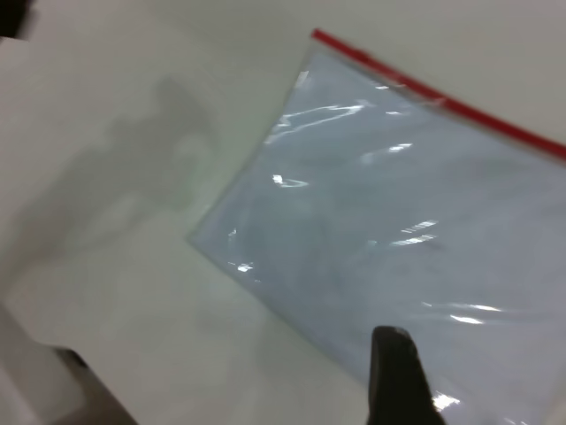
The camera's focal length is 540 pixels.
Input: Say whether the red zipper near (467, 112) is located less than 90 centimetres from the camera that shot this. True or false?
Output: true
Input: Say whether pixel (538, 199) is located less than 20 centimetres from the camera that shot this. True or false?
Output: false
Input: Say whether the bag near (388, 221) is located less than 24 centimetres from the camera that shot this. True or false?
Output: false
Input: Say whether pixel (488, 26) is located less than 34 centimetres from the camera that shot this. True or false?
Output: false
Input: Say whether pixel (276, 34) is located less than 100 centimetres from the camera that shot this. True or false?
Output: true
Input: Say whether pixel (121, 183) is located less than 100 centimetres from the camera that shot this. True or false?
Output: true
